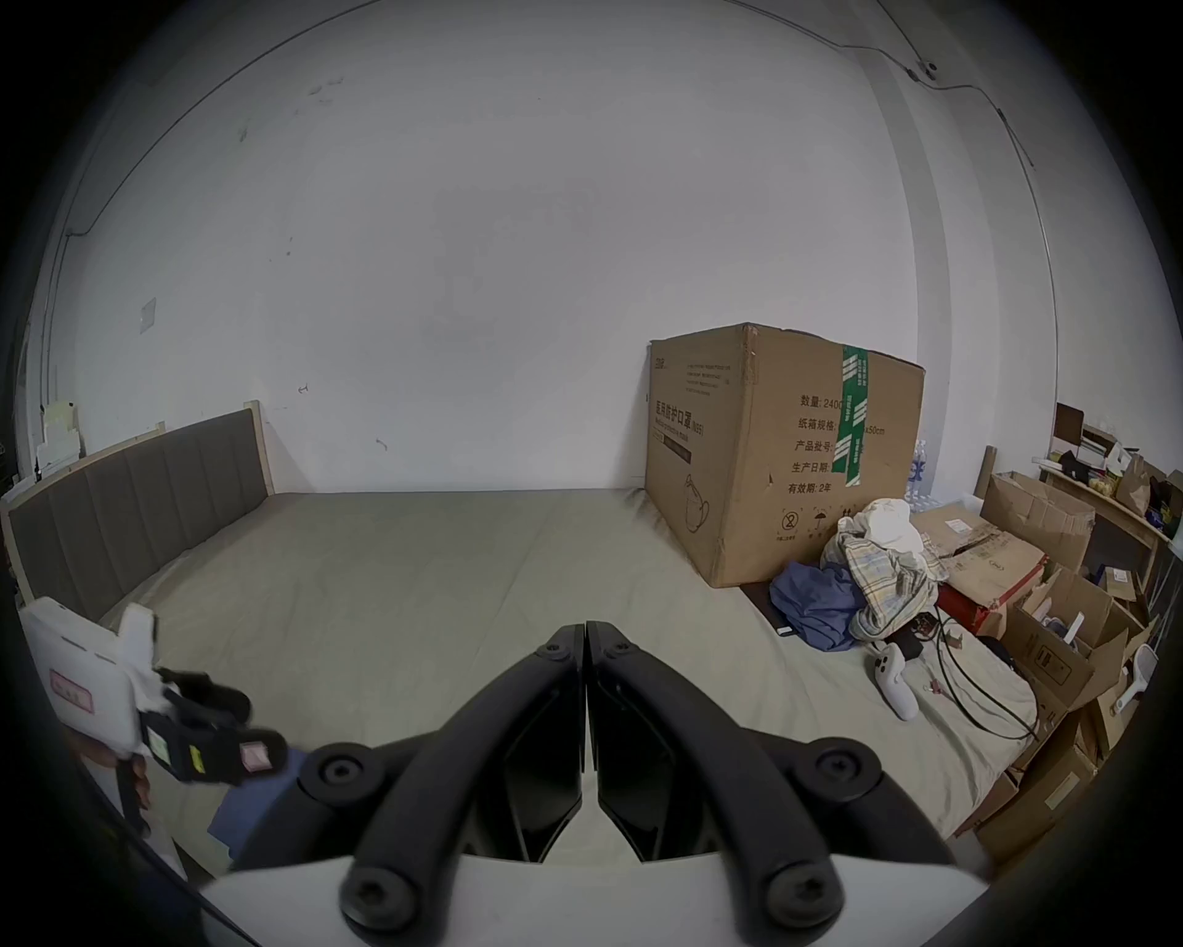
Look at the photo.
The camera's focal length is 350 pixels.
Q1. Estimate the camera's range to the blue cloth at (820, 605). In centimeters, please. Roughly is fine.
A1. 49

